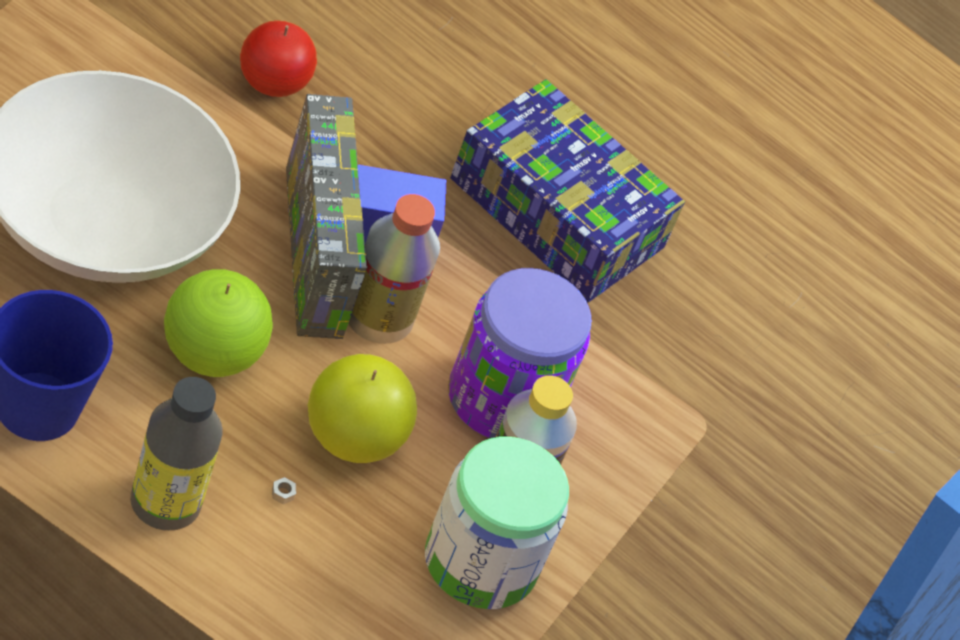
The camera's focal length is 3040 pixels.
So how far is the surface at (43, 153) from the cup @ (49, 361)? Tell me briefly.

About 0.20 m.

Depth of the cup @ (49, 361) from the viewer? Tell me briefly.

2.24 m or so.

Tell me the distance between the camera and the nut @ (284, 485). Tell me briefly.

Approximately 2.24 m.

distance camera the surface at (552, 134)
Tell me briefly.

It's 2.43 m away.

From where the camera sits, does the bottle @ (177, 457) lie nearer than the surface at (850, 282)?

Yes

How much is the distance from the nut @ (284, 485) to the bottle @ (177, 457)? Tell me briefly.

My estimate is 0.14 m.

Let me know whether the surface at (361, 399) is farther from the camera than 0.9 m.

Yes

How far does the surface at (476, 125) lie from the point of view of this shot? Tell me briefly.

Maybe 2.42 m.

